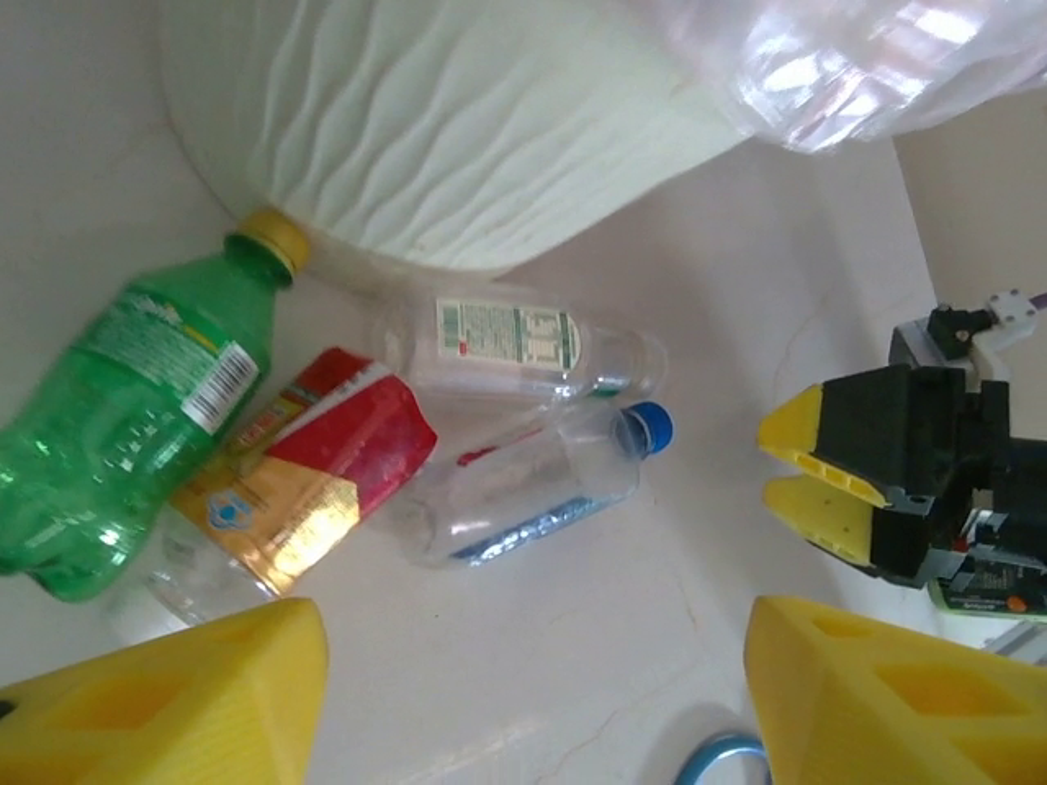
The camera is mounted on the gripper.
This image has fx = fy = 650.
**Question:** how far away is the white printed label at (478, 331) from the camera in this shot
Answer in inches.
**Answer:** 11 in

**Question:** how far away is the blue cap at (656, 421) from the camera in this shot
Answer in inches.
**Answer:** 14 in

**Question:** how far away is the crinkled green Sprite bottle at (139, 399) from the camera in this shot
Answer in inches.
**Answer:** 8 in

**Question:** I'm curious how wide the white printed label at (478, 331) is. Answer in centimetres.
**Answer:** 3 cm

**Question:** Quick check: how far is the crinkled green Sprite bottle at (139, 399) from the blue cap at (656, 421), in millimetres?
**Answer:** 250 mm

